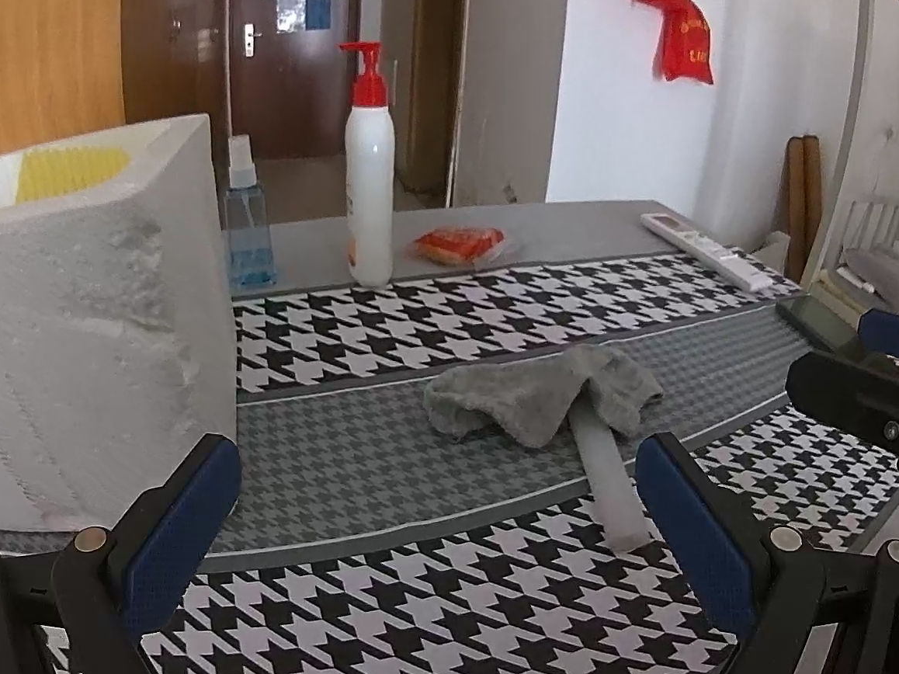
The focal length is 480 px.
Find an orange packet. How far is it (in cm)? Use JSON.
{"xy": [461, 244], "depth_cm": 43.4}
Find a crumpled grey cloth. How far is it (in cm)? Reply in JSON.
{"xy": [539, 394], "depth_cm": 26.9}
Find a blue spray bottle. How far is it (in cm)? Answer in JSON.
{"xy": [249, 231], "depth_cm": 37.4}
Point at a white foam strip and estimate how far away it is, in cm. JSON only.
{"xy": [606, 484], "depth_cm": 22.1}
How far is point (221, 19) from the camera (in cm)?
273.9
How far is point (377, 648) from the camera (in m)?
0.152
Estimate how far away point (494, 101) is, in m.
1.733
